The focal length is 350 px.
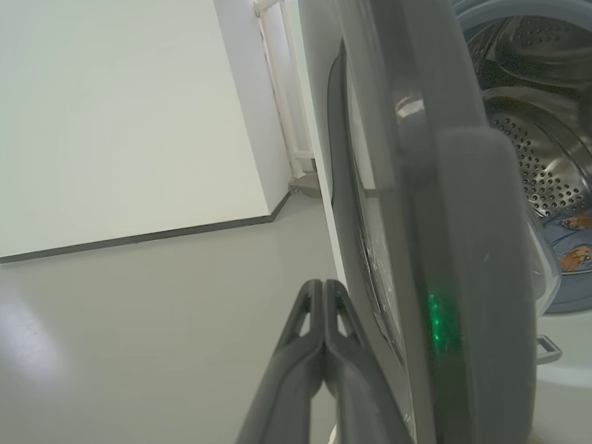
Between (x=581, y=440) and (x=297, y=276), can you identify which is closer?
(x=581, y=440)

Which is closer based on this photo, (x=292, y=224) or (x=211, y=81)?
(x=211, y=81)

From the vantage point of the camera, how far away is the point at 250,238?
6.029ft

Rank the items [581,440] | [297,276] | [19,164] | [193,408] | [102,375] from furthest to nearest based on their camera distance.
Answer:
[19,164]
[297,276]
[102,375]
[193,408]
[581,440]

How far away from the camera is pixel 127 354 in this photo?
1.087 m

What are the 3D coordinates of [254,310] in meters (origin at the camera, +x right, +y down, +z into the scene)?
(-0.144, 0.300, 1.174)

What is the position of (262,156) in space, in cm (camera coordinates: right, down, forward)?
(-18.2, -34.3, 193.1)

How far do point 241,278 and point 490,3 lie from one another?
1244 mm

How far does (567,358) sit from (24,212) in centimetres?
242.5

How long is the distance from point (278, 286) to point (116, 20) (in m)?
1.280

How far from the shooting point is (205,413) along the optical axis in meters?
0.775

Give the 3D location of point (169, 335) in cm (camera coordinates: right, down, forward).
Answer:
(-41.8, 37.2, 113.7)

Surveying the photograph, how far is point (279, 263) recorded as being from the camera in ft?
4.846

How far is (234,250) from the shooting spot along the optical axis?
5.656ft

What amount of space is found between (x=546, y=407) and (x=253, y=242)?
1.490 metres

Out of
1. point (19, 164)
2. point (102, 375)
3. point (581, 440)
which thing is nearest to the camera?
point (581, 440)

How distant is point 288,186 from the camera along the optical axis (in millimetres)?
2206

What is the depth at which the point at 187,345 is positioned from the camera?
106.1cm

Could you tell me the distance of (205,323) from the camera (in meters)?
1.162

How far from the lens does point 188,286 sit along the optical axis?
1451mm

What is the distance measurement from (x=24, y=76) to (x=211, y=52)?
0.927 meters

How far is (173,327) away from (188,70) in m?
1.060

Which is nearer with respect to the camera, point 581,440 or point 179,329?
point 581,440
